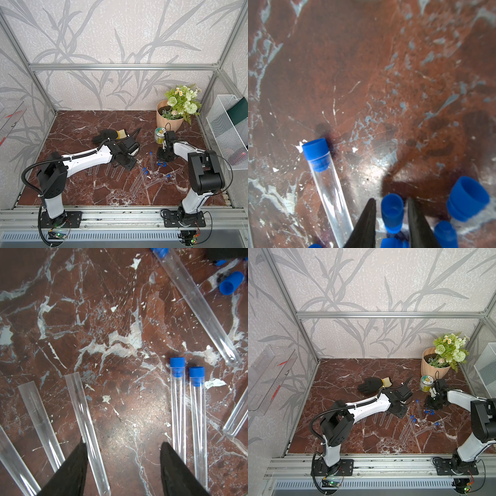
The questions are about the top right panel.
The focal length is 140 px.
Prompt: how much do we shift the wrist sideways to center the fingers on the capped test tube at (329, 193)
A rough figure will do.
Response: Roughly 0.05 meters to the left for the capped test tube at (329, 193).

